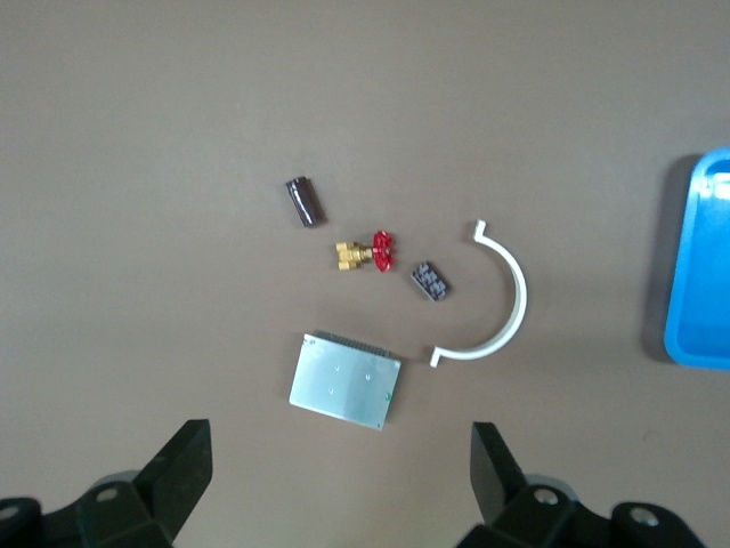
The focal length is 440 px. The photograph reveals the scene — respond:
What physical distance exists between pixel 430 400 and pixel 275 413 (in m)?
0.22

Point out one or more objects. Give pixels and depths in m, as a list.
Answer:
- table (340, 462): 0.634 m

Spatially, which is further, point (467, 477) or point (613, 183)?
point (467, 477)

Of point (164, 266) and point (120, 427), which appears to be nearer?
point (164, 266)

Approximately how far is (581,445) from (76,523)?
0.64m

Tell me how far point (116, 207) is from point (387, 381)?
1.459 ft

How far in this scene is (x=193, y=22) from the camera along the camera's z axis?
57.1 cm

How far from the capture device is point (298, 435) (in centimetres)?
63.4

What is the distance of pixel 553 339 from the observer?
22.90 inches

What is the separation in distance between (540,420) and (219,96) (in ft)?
2.00

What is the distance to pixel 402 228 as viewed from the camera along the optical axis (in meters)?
0.58

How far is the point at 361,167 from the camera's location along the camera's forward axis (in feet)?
1.89

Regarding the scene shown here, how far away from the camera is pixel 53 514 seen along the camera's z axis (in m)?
0.11

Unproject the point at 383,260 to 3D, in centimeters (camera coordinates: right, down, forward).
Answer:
(1.9, -2.2, 54.9)

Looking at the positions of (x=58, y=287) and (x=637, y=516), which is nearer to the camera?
(x=637, y=516)

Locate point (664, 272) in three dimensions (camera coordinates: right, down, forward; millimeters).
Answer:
(376, -8, 558)

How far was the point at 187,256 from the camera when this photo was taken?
24.19 inches

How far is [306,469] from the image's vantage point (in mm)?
640
